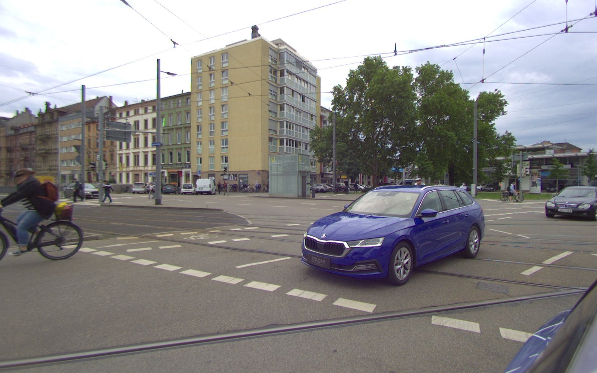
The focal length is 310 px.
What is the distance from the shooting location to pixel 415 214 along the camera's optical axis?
16.7ft

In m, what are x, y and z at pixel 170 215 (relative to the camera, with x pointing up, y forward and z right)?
(-1.52, 14.93, -6.00)

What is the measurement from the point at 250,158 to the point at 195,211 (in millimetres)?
30924

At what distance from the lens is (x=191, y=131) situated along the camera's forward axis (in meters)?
54.1

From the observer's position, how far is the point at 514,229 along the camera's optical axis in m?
10.0

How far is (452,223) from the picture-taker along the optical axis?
5.63m

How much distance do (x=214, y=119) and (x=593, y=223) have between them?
48.0 meters

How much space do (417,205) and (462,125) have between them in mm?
45424

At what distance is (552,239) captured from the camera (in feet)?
27.1

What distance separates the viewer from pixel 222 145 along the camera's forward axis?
51.3m

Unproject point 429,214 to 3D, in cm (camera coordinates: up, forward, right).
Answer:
(-50, 511, 224)

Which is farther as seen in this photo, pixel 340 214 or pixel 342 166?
pixel 342 166

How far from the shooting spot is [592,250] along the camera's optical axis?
703cm

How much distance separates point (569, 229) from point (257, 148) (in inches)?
1572

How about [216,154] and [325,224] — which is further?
[216,154]

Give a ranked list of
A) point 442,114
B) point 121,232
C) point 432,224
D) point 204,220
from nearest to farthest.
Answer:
point 432,224 → point 121,232 → point 204,220 → point 442,114

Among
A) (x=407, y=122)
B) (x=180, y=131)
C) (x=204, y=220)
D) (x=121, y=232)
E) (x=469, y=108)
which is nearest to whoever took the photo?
(x=121, y=232)

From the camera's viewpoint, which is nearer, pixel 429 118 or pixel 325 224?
pixel 325 224

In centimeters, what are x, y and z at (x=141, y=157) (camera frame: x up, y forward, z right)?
(500, 6170, -3061)

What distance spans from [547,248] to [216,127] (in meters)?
48.8

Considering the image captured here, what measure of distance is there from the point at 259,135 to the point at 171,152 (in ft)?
70.5

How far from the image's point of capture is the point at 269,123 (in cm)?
4837

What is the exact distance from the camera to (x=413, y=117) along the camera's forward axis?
41044mm
